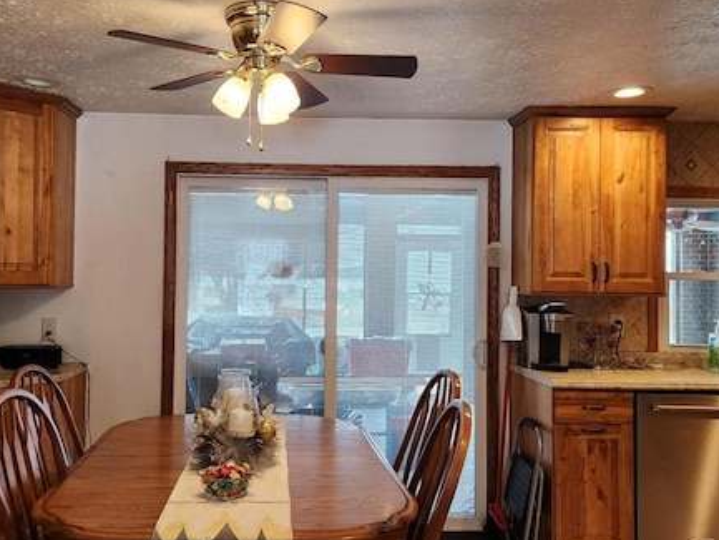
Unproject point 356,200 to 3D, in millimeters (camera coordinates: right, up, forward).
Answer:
(-23, 390, 3620)

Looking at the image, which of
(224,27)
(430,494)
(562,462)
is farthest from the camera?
(562,462)

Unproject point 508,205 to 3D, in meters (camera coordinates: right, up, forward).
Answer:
(0.82, 0.36, 3.66)

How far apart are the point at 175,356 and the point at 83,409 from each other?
0.54m

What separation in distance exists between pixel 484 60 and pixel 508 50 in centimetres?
13

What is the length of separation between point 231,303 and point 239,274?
0.16m

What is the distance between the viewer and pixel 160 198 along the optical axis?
11.3ft

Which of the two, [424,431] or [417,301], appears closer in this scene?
[424,431]

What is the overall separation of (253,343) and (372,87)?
1.52 m

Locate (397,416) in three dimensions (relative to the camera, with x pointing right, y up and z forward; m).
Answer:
(0.21, -0.81, 3.64)

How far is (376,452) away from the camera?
7.10ft

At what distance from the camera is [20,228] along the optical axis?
2968mm

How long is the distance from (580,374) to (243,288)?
1785 millimetres

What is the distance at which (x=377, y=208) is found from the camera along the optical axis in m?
3.64

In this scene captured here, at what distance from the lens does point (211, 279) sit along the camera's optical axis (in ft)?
11.6

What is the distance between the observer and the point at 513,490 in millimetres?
3341

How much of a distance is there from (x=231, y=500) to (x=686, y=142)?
129 inches

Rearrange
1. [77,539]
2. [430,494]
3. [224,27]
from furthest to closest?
1. [224,27]
2. [430,494]
3. [77,539]

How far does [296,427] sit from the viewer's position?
2.47m

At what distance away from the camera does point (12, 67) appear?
2.62 m

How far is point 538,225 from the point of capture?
337cm

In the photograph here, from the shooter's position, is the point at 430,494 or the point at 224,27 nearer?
the point at 430,494

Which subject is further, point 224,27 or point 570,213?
point 570,213
